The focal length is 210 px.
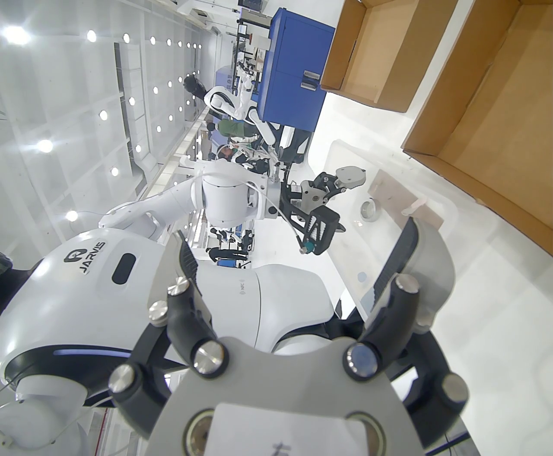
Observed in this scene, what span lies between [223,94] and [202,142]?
12.700 ft

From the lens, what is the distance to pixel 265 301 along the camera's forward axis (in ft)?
1.515

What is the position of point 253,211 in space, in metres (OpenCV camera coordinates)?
(-0.058, -0.012, 0.374)

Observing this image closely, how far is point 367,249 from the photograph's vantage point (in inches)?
17.30

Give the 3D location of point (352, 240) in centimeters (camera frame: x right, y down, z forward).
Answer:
(15.6, 5.3, 49.0)

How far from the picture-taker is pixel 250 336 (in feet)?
1.388

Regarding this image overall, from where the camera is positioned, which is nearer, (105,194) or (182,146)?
(105,194)

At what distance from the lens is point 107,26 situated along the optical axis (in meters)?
3.216

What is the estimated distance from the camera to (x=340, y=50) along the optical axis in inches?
21.62

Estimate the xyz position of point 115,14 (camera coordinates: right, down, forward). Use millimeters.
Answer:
(-3216, -3765, 3287)

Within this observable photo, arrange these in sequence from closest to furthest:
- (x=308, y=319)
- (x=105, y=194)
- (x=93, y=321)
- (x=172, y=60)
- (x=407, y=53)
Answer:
(x=93, y=321) → (x=407, y=53) → (x=308, y=319) → (x=105, y=194) → (x=172, y=60)

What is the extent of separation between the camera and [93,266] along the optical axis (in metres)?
0.313

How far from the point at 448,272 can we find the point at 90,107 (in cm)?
521.6

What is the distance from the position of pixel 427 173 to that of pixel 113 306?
1.768ft

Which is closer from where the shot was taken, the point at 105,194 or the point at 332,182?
the point at 332,182

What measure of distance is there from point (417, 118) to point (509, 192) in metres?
0.135

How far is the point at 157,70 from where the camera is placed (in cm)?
483.6

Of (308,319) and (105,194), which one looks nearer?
(308,319)

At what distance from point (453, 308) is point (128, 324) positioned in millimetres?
477

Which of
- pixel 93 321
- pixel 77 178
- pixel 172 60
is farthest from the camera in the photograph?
pixel 172 60

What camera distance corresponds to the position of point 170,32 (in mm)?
4888

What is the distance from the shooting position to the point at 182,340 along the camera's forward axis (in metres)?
0.065

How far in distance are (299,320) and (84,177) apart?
4.873 metres
